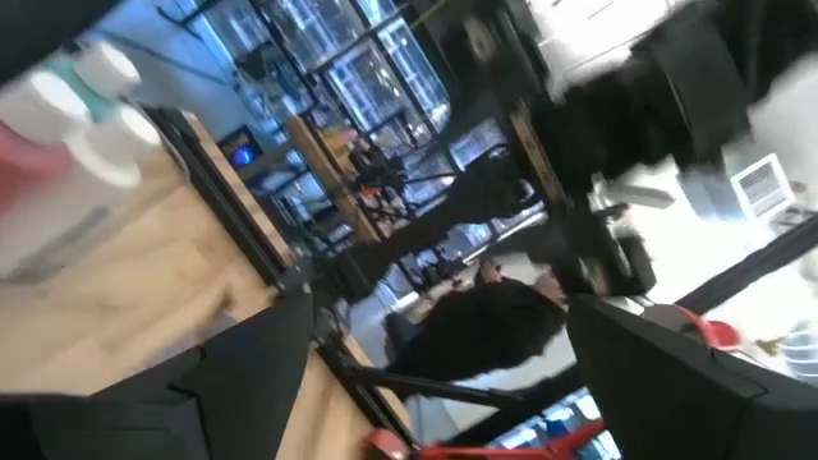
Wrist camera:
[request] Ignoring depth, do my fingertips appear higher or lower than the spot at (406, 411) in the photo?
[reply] Higher
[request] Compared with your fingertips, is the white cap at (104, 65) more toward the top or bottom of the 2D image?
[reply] Top
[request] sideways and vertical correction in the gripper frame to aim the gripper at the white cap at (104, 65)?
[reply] Left 20.1 centimeters / up 6.7 centimeters
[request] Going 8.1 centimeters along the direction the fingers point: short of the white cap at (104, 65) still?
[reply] Yes
